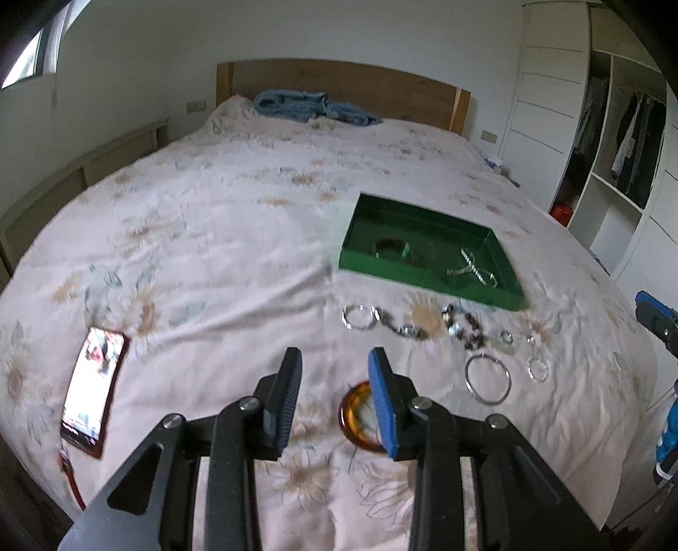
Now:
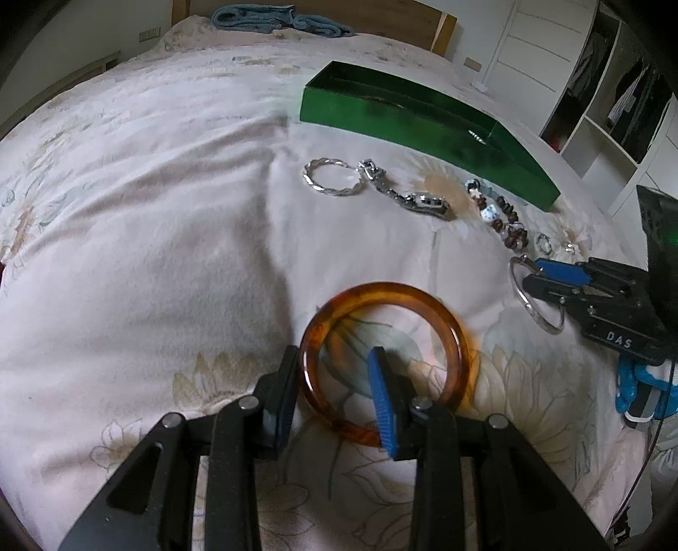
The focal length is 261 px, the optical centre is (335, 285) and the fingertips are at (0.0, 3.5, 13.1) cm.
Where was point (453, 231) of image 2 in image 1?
[423, 347]
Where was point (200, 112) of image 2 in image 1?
[271, 252]
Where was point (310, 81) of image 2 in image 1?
[344, 240]
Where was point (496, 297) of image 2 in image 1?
[447, 383]
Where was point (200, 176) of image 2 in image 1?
[285, 314]
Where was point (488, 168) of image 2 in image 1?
[467, 288]
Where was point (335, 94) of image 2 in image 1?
[361, 255]
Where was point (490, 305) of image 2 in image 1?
[442, 388]
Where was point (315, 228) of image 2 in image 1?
[348, 346]
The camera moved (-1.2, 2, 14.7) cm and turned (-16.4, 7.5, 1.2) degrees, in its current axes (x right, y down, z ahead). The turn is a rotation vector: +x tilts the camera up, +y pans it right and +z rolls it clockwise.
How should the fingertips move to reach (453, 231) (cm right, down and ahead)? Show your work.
In image 1: (423, 347)
Lens distortion: small
With the camera's turn undone = (423, 347) rotated by (16.4, -7.5, -1.2) degrees = (385, 269)
Parallax in x = 385 − 453 = -68 px
Pixels from centre = 385 − 335 = 50 px
Depth = (focal length × move right − pixels from centre × move ahead) / parallax = (261 × (-1.2) − 50 × 14.7) / (-68) = (-313.2 − 735) / (-68) = -1048.2 / (-68) = 15.4 cm
Right of the camera ≈ 7.6 cm
Down from the camera ≈ -3.5 cm
From the fingertips = (right, down, depth) − fingertips = (7.6, -3.5, 15.4) − (0.0, 3.5, 13.1) = (7.6, -7.0, 2.3) cm
Between the fingers? no
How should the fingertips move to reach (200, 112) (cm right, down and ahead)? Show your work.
In image 1: (271, 252)
Lens distortion: too large to triangulate
Depth ≈ 18.5 cm
Right of the camera ≈ -13.1 cm
Down from the camera ≈ -16.7 cm
From the fingertips = (right, down, depth) − fingertips = (-13.1, -16.7, 18.5) − (0.0, 3.5, 13.1) = (-13.1, -20.2, 5.4) cm
Between the fingers? no
